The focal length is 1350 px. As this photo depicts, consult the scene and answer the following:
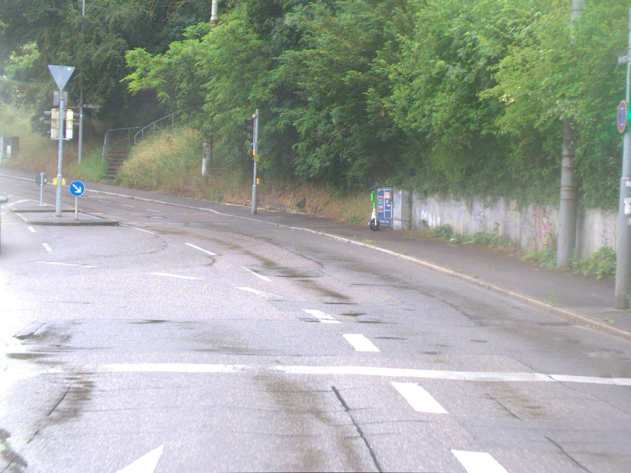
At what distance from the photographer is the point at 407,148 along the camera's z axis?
36283 millimetres

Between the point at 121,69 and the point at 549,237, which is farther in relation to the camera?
the point at 121,69

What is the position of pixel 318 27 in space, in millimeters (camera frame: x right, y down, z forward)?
(92, -5667, 36725)

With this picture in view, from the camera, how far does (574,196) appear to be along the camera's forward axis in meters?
24.8

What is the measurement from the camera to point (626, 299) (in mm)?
19600

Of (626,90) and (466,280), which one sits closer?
(626,90)

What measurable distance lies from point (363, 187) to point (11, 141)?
31948mm

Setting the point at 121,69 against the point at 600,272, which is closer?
the point at 600,272

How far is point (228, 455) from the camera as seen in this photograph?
7.99 meters

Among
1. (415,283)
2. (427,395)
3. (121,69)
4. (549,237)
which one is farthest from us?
(121,69)

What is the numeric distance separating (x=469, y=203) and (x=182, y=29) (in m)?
31.2

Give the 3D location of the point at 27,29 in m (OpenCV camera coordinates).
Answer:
(-13.42, -9.60, 63.06)

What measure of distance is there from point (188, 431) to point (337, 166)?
32775mm

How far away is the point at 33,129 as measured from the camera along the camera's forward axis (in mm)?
70451

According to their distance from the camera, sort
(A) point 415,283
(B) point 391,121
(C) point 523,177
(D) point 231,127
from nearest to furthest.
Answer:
(A) point 415,283 → (C) point 523,177 → (B) point 391,121 → (D) point 231,127

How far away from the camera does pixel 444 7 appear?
3046 cm

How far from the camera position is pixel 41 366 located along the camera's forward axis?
1197 cm

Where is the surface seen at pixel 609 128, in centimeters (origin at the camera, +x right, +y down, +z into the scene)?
(495, -180, 2268)

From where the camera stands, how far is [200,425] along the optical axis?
9.07 meters

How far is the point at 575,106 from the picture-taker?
21797 millimetres

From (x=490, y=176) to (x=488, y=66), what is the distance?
3.46 metres

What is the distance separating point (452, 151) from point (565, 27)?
9.97m

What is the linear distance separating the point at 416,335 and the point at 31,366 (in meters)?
4.95
